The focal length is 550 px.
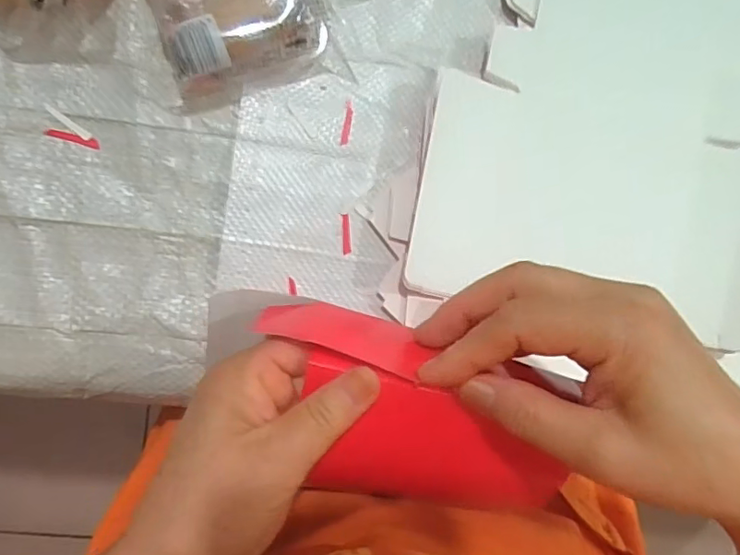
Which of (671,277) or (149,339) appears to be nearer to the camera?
(149,339)

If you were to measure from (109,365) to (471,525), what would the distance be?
8.80 inches

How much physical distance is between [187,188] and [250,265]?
2.23 inches

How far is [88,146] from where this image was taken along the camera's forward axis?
12.29 inches

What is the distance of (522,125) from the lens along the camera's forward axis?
0.35m

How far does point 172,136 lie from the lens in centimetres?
32.0

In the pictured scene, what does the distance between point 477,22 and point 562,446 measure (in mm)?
264

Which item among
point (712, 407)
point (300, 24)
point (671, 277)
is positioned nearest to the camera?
point (712, 407)

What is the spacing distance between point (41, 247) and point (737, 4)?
1.492ft

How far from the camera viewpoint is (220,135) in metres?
0.33

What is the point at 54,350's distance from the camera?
30.7 cm

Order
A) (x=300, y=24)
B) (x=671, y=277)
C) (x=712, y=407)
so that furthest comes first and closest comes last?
(x=671, y=277), (x=300, y=24), (x=712, y=407)

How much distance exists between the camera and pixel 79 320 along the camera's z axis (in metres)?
0.31

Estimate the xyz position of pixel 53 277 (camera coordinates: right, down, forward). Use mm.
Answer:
(-180, 1, 308)

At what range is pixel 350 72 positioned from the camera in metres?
0.34

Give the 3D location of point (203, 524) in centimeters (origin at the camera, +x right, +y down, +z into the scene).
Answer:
(-6.3, 9.4, 19.9)

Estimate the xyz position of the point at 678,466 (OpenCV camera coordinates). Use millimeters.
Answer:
(108, 67, 194)

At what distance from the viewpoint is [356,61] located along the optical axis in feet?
1.13

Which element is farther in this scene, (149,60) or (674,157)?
(674,157)

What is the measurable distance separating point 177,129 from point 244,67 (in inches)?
2.07

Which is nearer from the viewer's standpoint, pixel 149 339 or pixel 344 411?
pixel 344 411

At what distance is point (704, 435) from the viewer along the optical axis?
0.20 meters

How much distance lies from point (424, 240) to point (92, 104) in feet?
0.66
